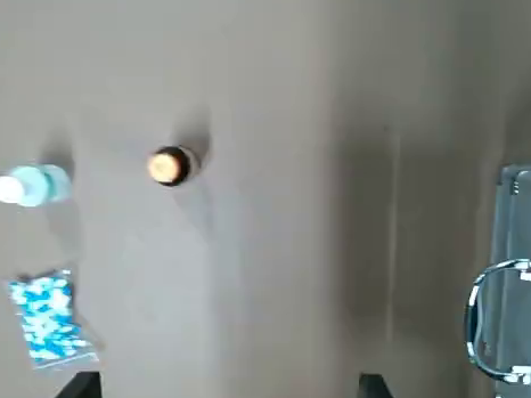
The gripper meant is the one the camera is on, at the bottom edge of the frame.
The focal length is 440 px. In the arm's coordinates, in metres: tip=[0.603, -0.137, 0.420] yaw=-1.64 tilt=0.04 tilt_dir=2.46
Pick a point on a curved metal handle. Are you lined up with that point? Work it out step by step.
Curved metal handle: pixel (519, 374)
Going straight down, the gripper lands at: (262, 226)
Error right in the image: about 0.231 m
Error up in the image: about -0.105 m
Image right, in the arm's axes = (cos(yaw), sin(yaw)) = (cos(-1.64), sin(-1.64)) = (-0.069, -0.998)
Image up, in the arm's axes = (-sin(yaw), cos(yaw)) = (0.998, -0.069)
Move = error right * image right + error up * image up = 0.231 * (-0.069, -0.998) + (-0.105) * (0.998, -0.069) = (-0.121, -0.223) m
New position = tip + move = (0.603, -0.137) + (-0.121, -0.223) = (0.482, -0.360) m
Length of the move = sqrt((-0.121)^2 + (-0.223)^2) = 0.254 m
Lined up (within 0.02 m)? 0.254 >= 0.02, so no
